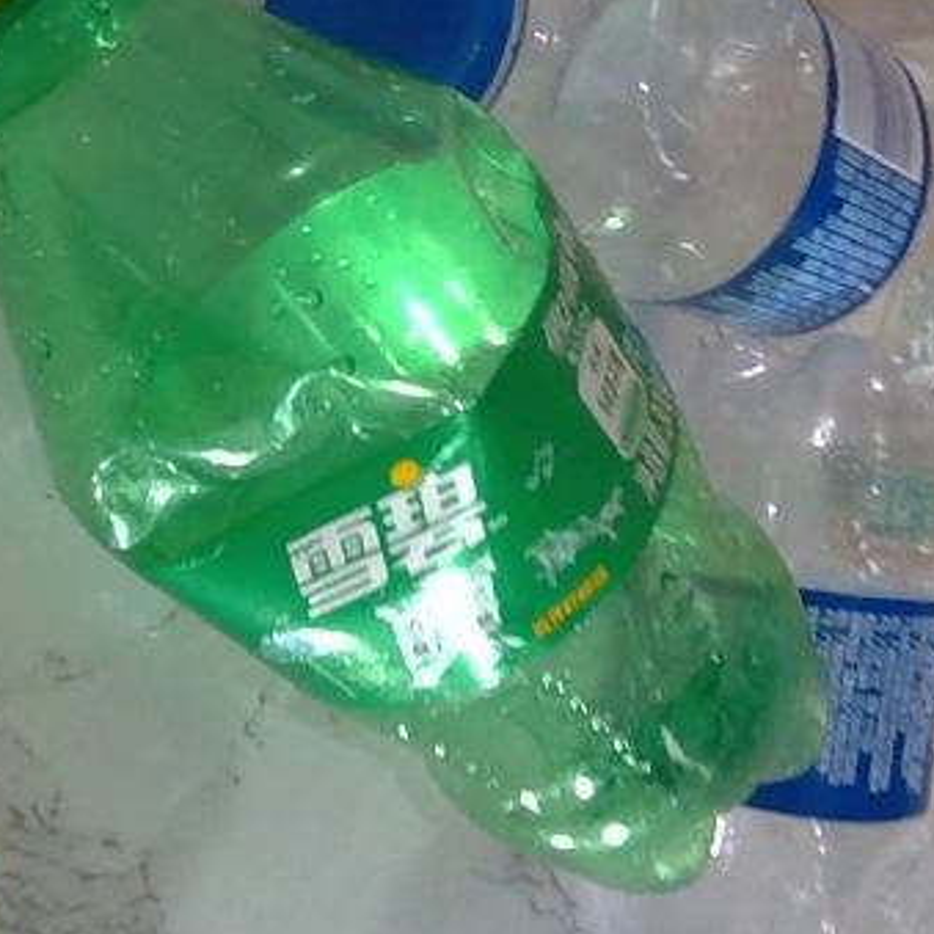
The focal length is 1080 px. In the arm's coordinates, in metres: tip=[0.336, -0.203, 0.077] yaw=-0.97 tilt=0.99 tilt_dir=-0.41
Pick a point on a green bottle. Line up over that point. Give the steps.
Green bottle: at (354, 403)
Going straight down, the gripper lands at: (108, 711)
Gap right in the image ≈ -0.004 m
Gap up in the image ≈ 0.038 m
Image right, in the arm's axes = (cos(yaw), sin(yaw)) = (cos(-0.97), sin(-0.97)) = (0.565, -0.825)
Image up, in the arm's axes = (-sin(yaw), cos(yaw)) = (0.825, 0.565)
Move = gap right × image right + gap up × image up = -0.004 × (0.565, -0.825) + 0.038 × (0.825, 0.565) = (0.029, 0.025) m
New position = tip + move = (0.336, -0.203) + (0.029, 0.025) = (0.365, -0.178) m
Distance to move = √(0.029² + 0.025²) = 0.038 m
Lined up already (within 0.02 m)? 0.038 ≥ 0.02, so no
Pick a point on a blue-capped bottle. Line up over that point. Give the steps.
Blue-capped bottle: at (764, 172)
Going straight down, the gripper lands at: (108, 711)
Gap right in the image ≈ 0.075 m
Gap up in the image ≈ 0.074 m
Image right, in the arm's axes = (cos(yaw), sin(yaw)) = (cos(-0.97), sin(-0.97)) = (0.565, -0.825)
Image up, in the arm's axes = (-sin(yaw), cos(yaw)) = (0.825, 0.565)
Move = gap right × image right + gap up × image up = 0.075 × (0.565, -0.825) + 0.074 × (0.825, 0.565) = (0.103, -0.020) m
New position = tip + move = (0.336, -0.203) + (0.103, -0.020) = (0.439, -0.223) m
Distance to move = √(0.103² + (-0.020)²) = 0.105 m
Lined up already (within 0.02 m)? 0.105 ≥ 0.02, so no
